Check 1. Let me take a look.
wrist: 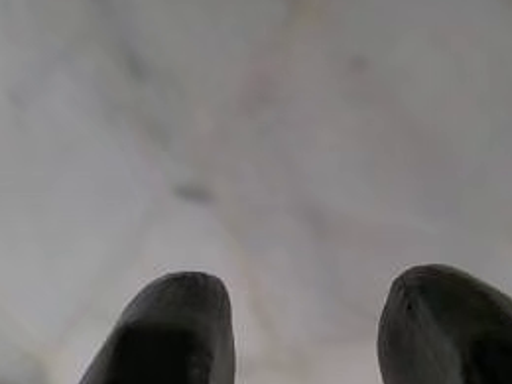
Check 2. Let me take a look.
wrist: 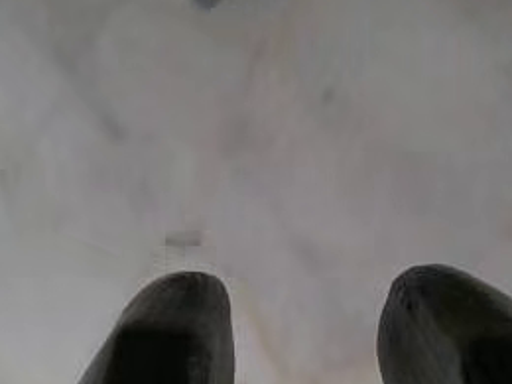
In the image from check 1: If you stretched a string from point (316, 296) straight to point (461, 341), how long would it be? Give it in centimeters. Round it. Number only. 60
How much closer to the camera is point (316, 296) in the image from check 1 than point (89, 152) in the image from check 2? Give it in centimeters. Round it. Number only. 11
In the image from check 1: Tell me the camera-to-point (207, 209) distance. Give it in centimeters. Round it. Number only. 71
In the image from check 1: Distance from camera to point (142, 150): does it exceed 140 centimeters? nope
